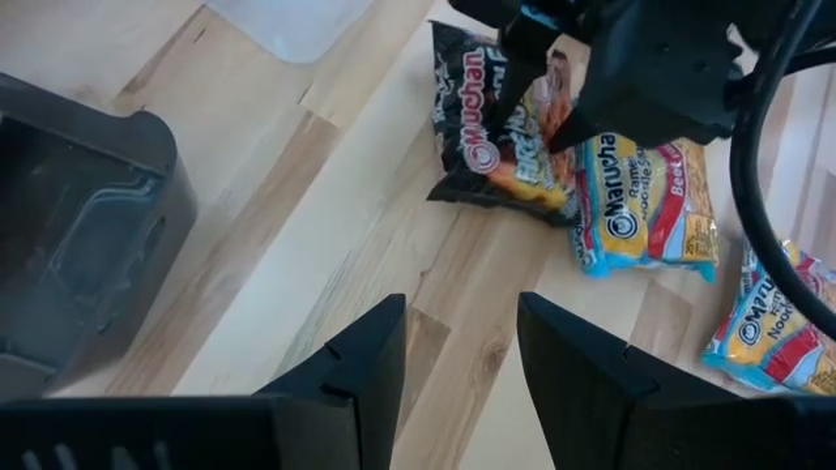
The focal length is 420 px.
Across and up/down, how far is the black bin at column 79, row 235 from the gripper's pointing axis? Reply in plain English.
The sideways and vertical offset from the gripper's axis to the black bin at column 79, row 235 is 211mm left and 26mm down.

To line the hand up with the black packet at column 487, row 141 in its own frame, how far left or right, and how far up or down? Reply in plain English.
In the tool frame, pointing the fingers straight at the black packet at column 487, row 141 calls for a shift of 33mm right and 20mm up.

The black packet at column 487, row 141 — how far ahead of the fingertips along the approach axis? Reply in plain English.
In the gripper's forward direction, the gap from the tips to the black packet at column 487, row 141 measures 190mm.

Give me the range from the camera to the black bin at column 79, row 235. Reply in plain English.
The depth of the black bin at column 79, row 235 is 245mm.

